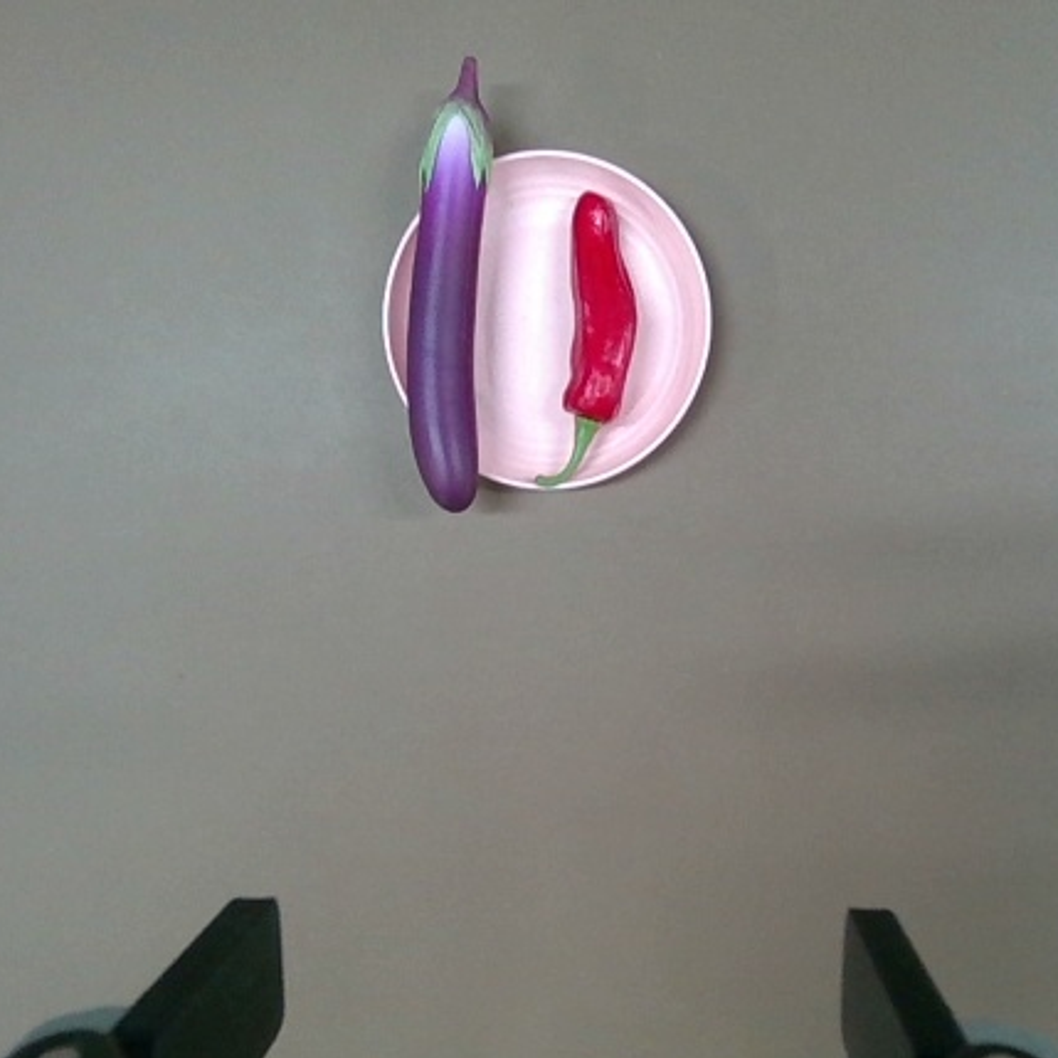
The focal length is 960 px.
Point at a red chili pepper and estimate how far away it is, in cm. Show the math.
Position in the image: (602, 289)
Opposite edges: (579, 464), (613, 204)
Apparent size = √((613 - 579)² + (464 - 204)²) = 262 px
Real size ≈ 15.3 cm
Depth = focal length · real size / apparent size = 960 · 15.3 / 262 = 56.1 cm
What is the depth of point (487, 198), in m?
0.54
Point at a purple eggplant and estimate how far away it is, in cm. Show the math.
Position in the image: (455, 171)
Opposite edges: (438, 501), (457, 84)
Apparent size = √((457 - 438)² + (501 - 84)²) = 417 px
Real size ≈ 23.0 cm
Depth = focal length · real size / apparent size = 960 · 23.0 / 417 = 52.9 cm
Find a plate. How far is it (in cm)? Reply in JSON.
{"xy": [526, 245], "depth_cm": 58.5}
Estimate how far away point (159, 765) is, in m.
0.65
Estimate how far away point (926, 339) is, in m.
0.59
